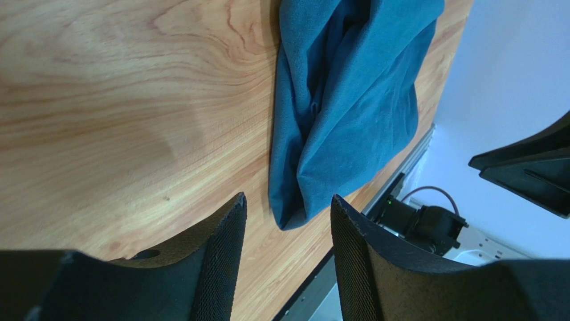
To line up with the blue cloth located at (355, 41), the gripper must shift right.
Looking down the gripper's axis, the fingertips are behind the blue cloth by eleven centimetres.
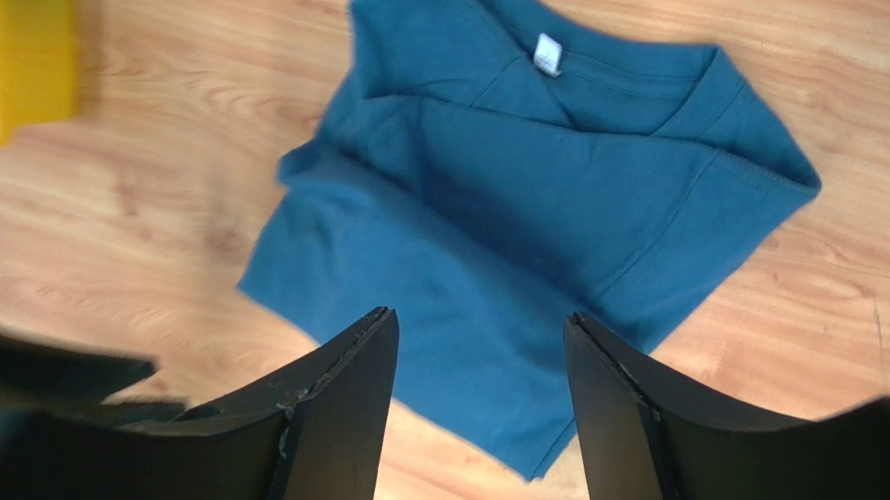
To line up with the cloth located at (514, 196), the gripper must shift right.
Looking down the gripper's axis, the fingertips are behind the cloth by thirteen centimetres.
